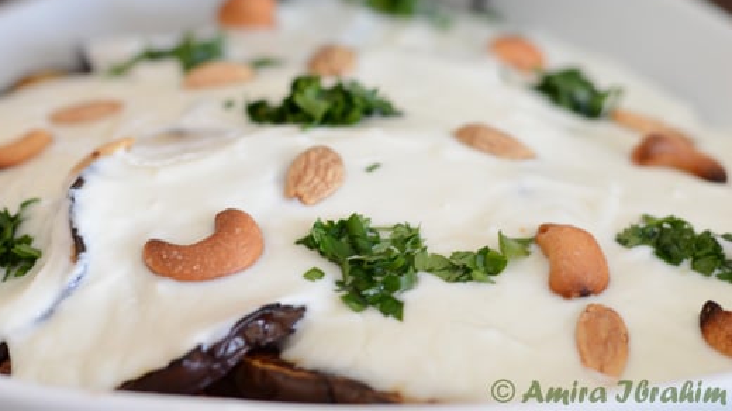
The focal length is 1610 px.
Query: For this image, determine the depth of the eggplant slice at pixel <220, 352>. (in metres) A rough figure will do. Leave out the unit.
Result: 0.32
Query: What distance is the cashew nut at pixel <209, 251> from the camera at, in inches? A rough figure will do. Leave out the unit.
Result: 13
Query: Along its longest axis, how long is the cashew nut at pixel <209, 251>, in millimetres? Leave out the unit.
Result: 25
